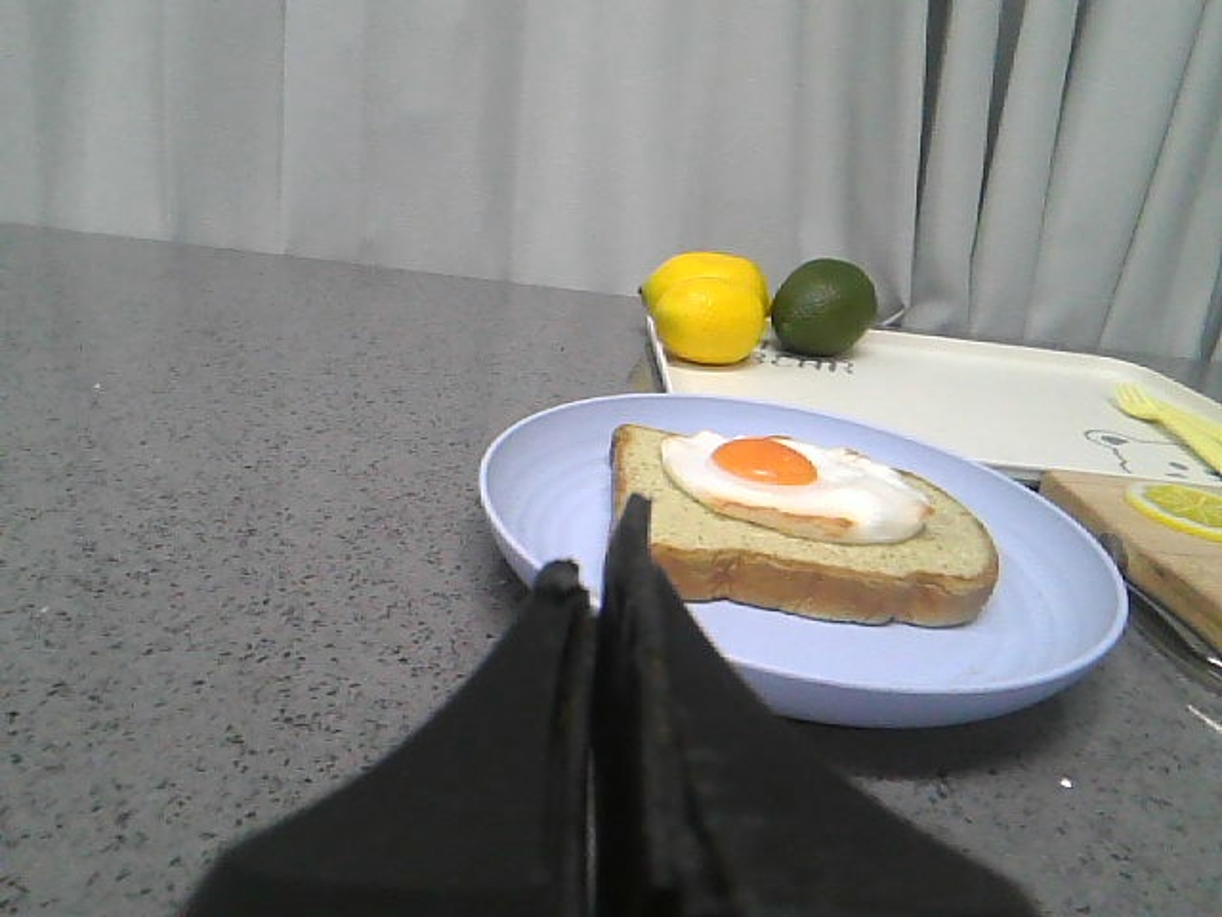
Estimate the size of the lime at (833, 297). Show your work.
Physical size ≈ 7.5 cm
Opposite edges: (784, 347), (861, 270)
Size in the image = √((861 − 784)² + (347 − 270)²) = 109 px
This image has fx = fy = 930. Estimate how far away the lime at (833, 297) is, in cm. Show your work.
Distance from the camera = focal length × physical size / size in the image = 930 × 7.5 / 109 = 64.0 cm
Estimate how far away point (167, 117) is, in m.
0.720
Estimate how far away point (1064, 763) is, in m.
0.268
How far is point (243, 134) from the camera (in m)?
0.727
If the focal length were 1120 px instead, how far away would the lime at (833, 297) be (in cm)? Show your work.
Distance from the camera = focal length × physical size / size in the image = 1120 × 7.5 / 109 = 77.1 cm
